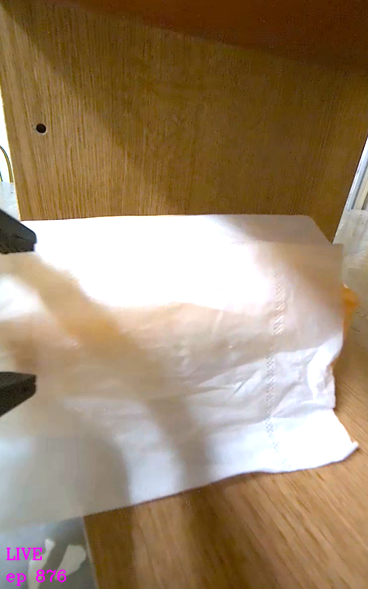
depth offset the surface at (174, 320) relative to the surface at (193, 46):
-9.9 cm.
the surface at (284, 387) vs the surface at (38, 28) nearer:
The surface at (284, 387).
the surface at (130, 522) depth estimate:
9.7 cm.
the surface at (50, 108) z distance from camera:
20.3 cm.
